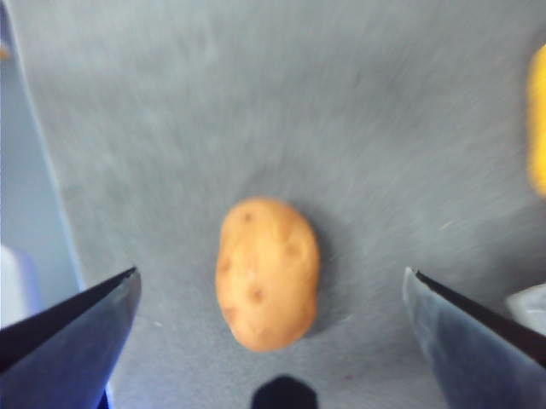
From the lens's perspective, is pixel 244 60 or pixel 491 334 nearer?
pixel 491 334

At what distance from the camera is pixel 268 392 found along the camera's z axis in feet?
0.798

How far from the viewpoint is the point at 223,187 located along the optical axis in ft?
0.932

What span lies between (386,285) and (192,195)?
15.1 centimetres

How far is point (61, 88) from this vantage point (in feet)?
1.059

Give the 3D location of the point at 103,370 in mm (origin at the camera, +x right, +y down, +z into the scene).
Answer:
(-46, 44, 101)

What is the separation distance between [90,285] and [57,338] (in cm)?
21.0

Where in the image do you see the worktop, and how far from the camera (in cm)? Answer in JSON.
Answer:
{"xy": [358, 128], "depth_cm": 28.8}

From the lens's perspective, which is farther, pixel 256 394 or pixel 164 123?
pixel 164 123

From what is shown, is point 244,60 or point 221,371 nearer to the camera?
point 221,371

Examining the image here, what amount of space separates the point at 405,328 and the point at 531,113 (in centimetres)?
18.0

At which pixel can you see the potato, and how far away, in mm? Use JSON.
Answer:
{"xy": [267, 272], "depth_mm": 211}

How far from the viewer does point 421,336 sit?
0.389 ft

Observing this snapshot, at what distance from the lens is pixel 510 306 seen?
243 mm

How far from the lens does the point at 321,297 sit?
0.841ft

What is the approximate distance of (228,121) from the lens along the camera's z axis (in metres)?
0.299

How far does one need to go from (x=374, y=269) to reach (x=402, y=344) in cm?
4.9

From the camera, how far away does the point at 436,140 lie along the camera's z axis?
28.0 cm

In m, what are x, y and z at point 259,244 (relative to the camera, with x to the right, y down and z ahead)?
(-0.011, 0.024, 0.217)
